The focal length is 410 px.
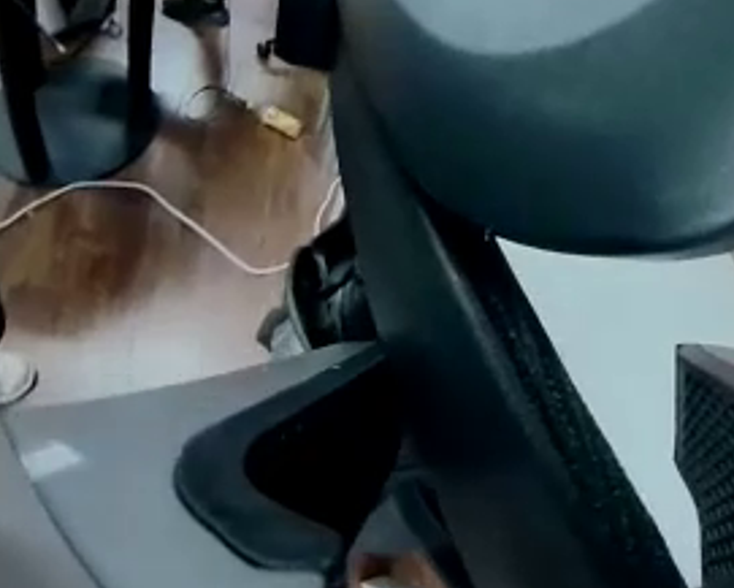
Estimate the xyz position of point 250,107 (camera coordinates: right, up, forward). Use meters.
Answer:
(-0.447, 0.624, 1.421)

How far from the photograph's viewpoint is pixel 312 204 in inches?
52.42

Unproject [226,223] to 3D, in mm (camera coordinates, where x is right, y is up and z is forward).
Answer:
(-402, 181, 1215)

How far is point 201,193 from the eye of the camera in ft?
4.04

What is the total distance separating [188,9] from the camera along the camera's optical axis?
4.883ft

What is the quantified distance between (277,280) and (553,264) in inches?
34.03

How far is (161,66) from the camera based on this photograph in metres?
1.37

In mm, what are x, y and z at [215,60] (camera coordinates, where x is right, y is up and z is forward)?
(-637, 822, 1462)

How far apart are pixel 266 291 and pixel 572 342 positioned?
2.939ft

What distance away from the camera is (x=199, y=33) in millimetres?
1495

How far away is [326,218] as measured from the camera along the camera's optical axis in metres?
1.32

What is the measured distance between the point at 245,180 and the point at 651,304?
1.18 meters

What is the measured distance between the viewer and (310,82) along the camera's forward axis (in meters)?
1.57

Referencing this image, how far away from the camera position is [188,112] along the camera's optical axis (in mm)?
1333

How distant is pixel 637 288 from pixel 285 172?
1.15m

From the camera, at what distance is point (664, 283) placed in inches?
18.75
